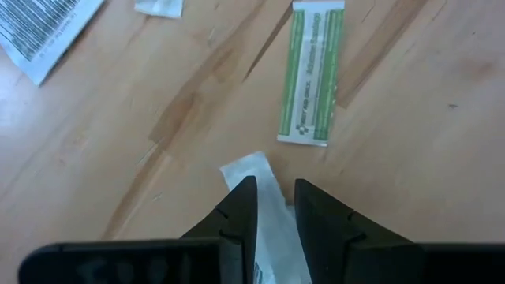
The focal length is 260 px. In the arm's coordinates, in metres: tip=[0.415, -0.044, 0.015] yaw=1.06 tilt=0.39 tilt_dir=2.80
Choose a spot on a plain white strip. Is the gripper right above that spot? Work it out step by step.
Plain white strip: at (271, 201)
Spot straight below the gripper: (278, 187)
Offset right in the picture ≈ -0.003 m
Offset up in the picture ≈ -0.006 m
Picture right, in the arm's axes = (cos(yaw), sin(yaw)) = (cos(1.06), sin(1.06)) = (0.489, 0.872)
Picture up, in the arm's axes = (-sin(yaw), cos(yaw)) = (-0.872, 0.489)
Move = offset right × picture right + offset up × picture up = -0.003 × (0.489, 0.872) + (-0.006) × (-0.872, 0.489) = (0.004, -0.006) m
Goal = tip + move = (0.415, -0.044) + (0.004, -0.006) = (0.419, -0.050) m
Distance to move = √(0.004² + (-0.006)²) = 0.007 m
Lined up (within 0.02 m)? 0.007 < 0.02, so yes
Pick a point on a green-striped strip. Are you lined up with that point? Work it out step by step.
Green-striped strip: at (312, 75)
Spot straight below the gripper: (278, 187)
Offset right in the picture ≈ 0.015 m
Offset up in the picture ≈ 0.049 m
Picture right, in the arm's axes = (cos(yaw), sin(yaw)) = (cos(1.06), sin(1.06)) = (0.489, 0.872)
Picture up, in the arm's axes = (-sin(yaw), cos(yaw)) = (-0.872, 0.489)
Move = offset right × picture right + offset up × picture up = 0.015 × (0.489, 0.872) + 0.049 × (-0.872, 0.489) = (-0.035, 0.037) m
Goal = tip + move = (0.415, -0.044) + (-0.035, 0.037) = (0.380, -0.007) m
Distance to move = √((-0.035)² + 0.037²) = 0.051 m
Lined up (within 0.02 m)? 0.051 ≥ 0.02, so no
